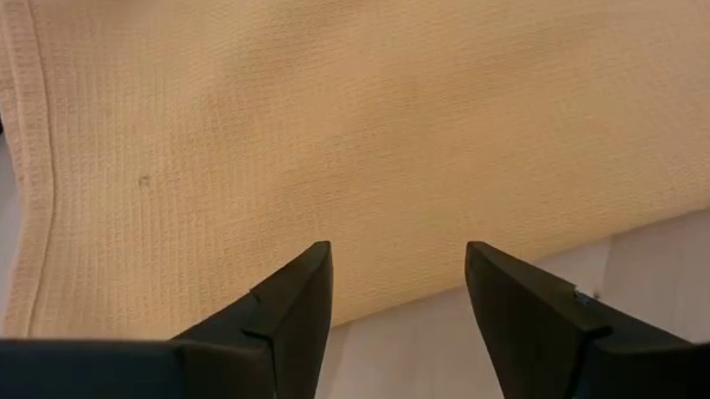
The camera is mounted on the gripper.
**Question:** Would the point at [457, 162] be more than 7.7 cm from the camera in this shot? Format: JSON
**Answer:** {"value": true}

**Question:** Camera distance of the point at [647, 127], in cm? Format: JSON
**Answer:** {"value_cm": 16.3}

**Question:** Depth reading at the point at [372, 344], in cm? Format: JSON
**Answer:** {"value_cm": 15.9}

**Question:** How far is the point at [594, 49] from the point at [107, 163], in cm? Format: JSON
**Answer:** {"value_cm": 23.5}

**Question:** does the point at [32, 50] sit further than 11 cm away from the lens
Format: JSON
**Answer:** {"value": true}

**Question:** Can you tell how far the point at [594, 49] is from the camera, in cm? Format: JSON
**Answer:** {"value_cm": 17.4}

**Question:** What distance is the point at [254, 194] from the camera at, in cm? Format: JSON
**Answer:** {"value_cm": 17.7}

